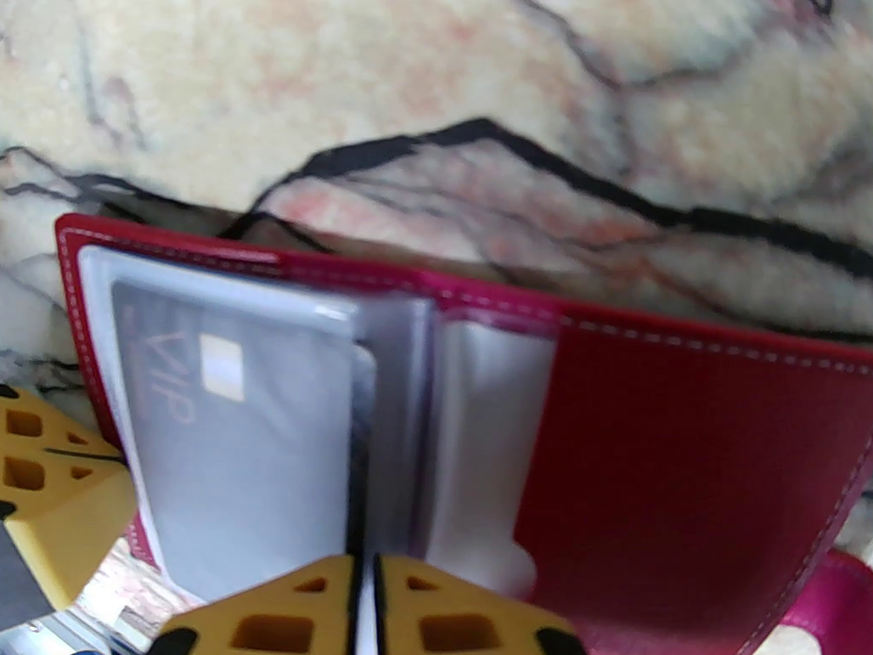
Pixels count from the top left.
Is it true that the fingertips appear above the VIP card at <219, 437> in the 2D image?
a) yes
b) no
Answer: b) no
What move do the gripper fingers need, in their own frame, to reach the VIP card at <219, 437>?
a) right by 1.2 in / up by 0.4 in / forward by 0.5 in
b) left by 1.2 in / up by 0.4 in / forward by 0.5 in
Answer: b) left by 1.2 in / up by 0.4 in / forward by 0.5 in
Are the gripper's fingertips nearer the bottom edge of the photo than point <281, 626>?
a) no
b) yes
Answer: a) no
